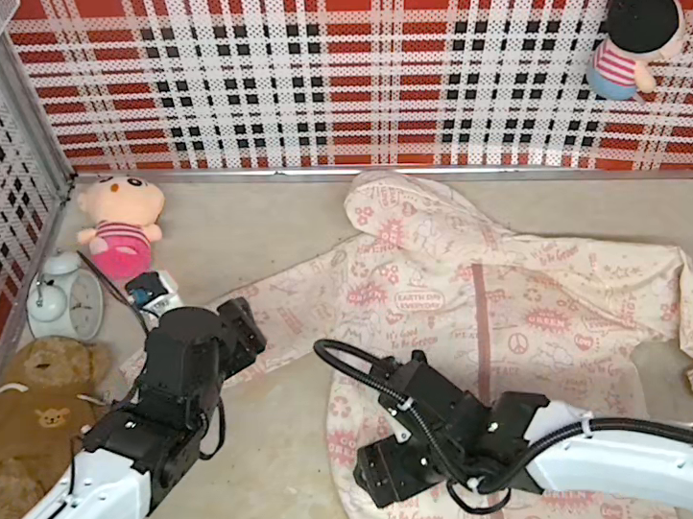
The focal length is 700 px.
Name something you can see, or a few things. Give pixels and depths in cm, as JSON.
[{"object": "black-haired hanging doll", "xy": [646, 14], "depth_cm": 93.9}]
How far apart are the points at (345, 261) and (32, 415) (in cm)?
47.8
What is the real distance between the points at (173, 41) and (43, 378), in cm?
52.6
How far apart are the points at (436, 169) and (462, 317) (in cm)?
36.8
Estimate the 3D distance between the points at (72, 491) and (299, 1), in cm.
74.3
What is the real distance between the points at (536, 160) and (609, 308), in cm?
35.7
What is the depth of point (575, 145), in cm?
125.7
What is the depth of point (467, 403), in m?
0.674
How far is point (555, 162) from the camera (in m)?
1.272
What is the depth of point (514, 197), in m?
1.228
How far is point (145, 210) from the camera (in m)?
1.105
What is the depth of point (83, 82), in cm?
112.6
